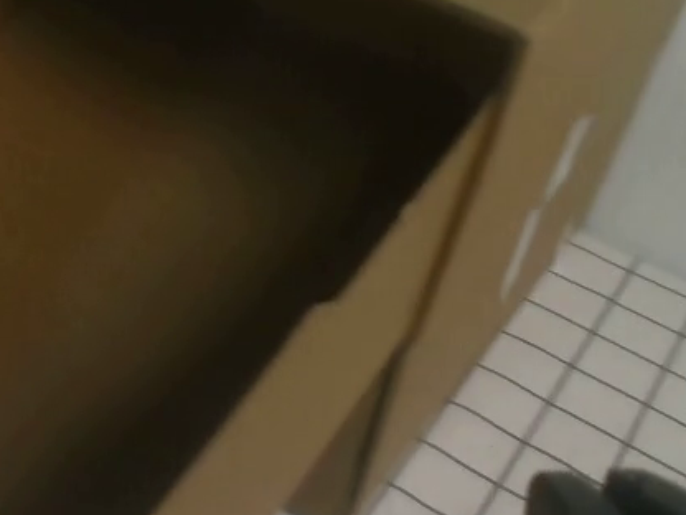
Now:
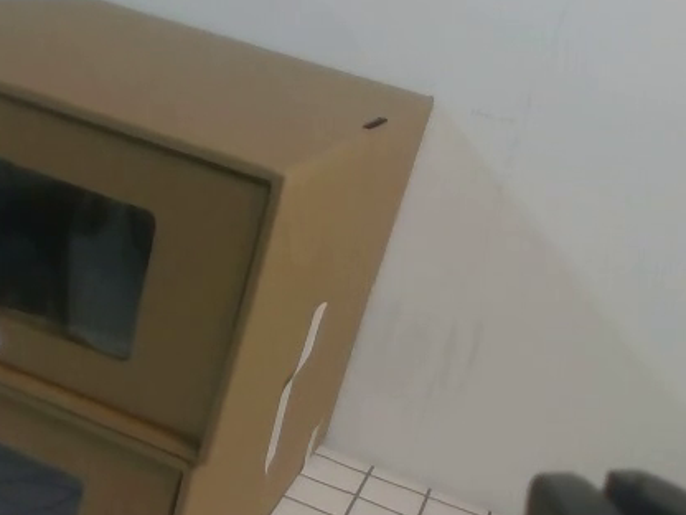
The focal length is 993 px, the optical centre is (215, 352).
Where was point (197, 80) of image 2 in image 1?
out of view
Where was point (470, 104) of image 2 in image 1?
out of view
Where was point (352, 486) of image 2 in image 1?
[608, 287]
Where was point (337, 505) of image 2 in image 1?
[588, 313]
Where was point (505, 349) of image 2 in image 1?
out of view
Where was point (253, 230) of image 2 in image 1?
[491, 103]
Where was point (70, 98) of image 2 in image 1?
out of view
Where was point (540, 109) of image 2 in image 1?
out of view
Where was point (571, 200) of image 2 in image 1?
out of view
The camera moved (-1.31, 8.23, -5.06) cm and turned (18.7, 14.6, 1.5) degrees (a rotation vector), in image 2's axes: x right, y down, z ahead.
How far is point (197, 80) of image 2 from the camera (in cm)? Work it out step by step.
In image 1: out of view, so can't triangulate
Estimated depth ≈ 55.0 cm
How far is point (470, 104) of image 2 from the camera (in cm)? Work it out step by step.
In image 1: out of view, so can't triangulate
Estimated depth ≈ 68.3 cm
